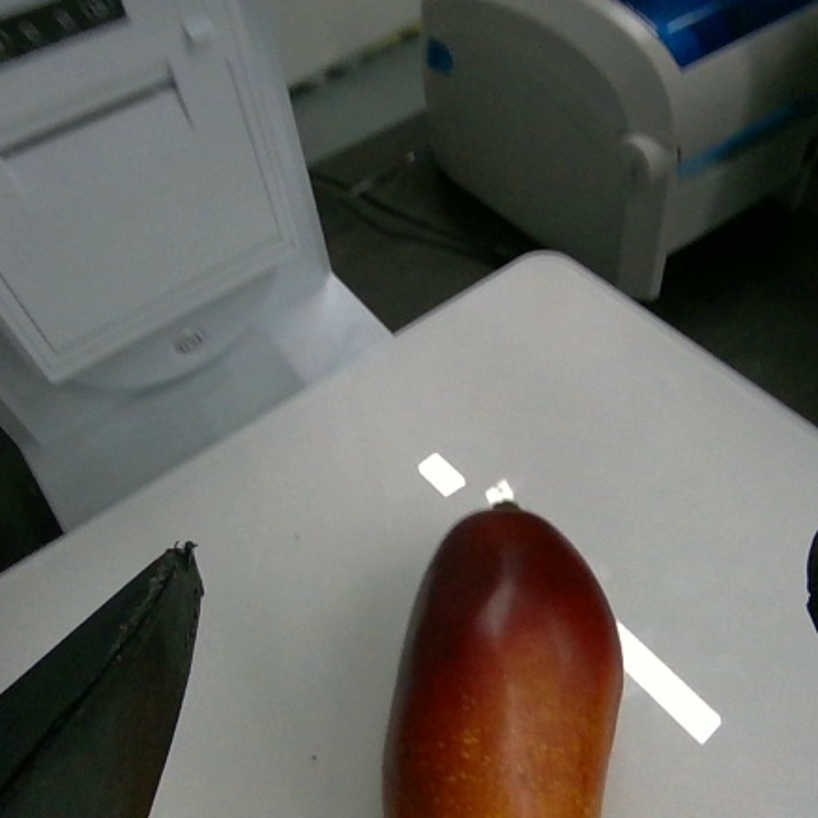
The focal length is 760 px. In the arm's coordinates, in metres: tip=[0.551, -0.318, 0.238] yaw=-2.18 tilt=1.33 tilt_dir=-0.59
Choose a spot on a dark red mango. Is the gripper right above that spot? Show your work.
Dark red mango: pixel (508, 697)
Where the gripper would land: (516, 808)
Offset right in the picture: about 0.000 m
Offset up in the picture: about 0.024 m
Picture right, in the arm's axes = (cos(yaw), sin(yaw)) = (cos(-2.18), sin(-2.18)) = (-0.572, -0.820)
Picture up, in the arm's axes = (-sin(yaw), cos(yaw)) = (0.820, -0.572)
Move = offset right * picture right + offset up * picture up = 0.000 * (-0.572, -0.820) + 0.024 * (0.820, -0.572) = (0.020, -0.014) m
Target = tip + move = (0.551, -0.318) + (0.020, -0.014) = (0.571, -0.332) m
Length of the move = sqrt(0.020^2 + (-0.014)^2) = 0.024 m
Lined up (within 0.02 m)? 0.024 >= 0.02, so no
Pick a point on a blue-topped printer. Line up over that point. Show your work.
Blue-topped printer: pixel (631, 77)
Where the gripper would land: (516, 808)
Offset right in the picture: about 0.084 m
Offset up in the picture: about 0.301 m
Picture right, in the arm's axes = (cos(yaw), sin(yaw)) = (cos(-2.18), sin(-2.18)) = (-0.572, -0.820)
Picture up, in the arm's axes = (-sin(yaw), cos(yaw)) = (0.820, -0.572)
Move = offset right * picture right + offset up * picture up = 0.084 * (-0.572, -0.820) + 0.301 * (0.820, -0.572) = (0.199, -0.241) m
Target = tip + move = (0.551, -0.318) + (0.199, -0.241) = (0.750, -0.559) m
Length of the move = sqrt(0.199^2 + (-0.241)^2) = 0.313 m
Lined up already (within 0.02 m)? 0.313 >= 0.02, so no
